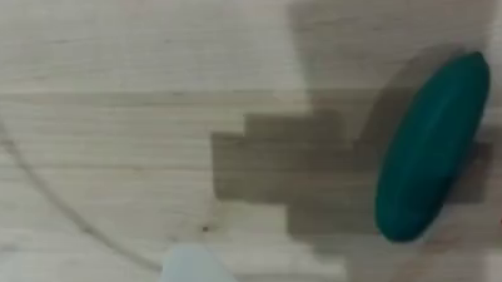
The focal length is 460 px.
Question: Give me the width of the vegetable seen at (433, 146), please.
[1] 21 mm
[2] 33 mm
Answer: 2

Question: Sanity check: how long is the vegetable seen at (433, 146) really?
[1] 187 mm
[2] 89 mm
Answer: 2

